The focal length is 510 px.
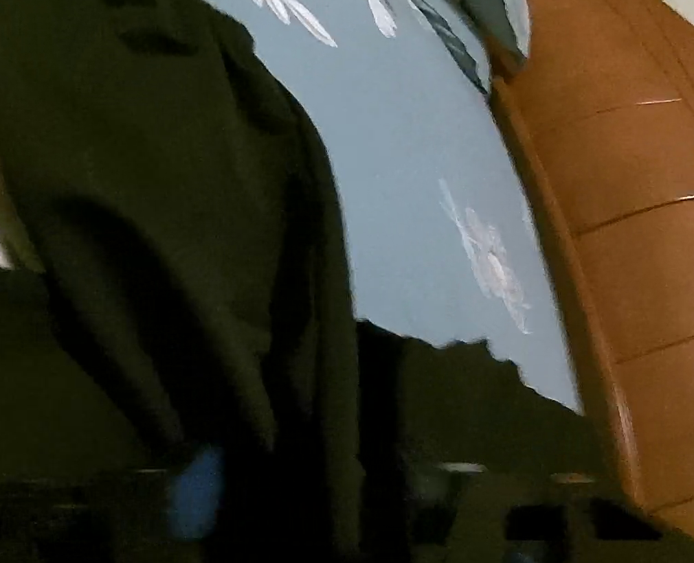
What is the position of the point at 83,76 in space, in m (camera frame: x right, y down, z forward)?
(-0.086, -0.071, 0.144)

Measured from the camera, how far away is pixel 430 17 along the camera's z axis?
92.3 cm

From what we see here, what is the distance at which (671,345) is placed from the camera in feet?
2.38

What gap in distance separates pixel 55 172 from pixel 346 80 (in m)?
0.31

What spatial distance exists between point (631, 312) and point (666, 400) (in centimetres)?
16.6

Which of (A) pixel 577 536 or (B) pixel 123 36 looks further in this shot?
(B) pixel 123 36

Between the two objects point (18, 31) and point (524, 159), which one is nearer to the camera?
point (18, 31)

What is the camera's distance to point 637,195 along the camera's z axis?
2.803ft

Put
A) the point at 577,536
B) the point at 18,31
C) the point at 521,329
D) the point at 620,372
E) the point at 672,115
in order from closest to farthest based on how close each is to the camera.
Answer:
the point at 577,536 → the point at 18,31 → the point at 521,329 → the point at 620,372 → the point at 672,115

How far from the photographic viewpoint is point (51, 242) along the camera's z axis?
119mm

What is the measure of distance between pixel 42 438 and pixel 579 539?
121 millimetres

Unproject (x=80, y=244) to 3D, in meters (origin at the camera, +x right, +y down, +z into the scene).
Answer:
(-0.072, -0.011, 0.125)

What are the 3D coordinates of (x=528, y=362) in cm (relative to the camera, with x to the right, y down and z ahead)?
(21.1, 9.0, 55.6)

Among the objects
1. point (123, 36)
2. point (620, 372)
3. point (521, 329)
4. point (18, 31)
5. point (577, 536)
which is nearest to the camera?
point (577, 536)

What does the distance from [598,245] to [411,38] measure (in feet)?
1.62

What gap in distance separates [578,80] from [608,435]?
77.1 centimetres

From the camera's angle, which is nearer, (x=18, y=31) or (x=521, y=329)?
(x=18, y=31)

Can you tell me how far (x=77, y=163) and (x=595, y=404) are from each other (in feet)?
2.68

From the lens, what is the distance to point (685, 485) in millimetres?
625

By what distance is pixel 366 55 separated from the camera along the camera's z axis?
1.522 feet

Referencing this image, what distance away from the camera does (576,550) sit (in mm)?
62

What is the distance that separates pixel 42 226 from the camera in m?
0.12

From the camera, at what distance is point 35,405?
0.358 ft
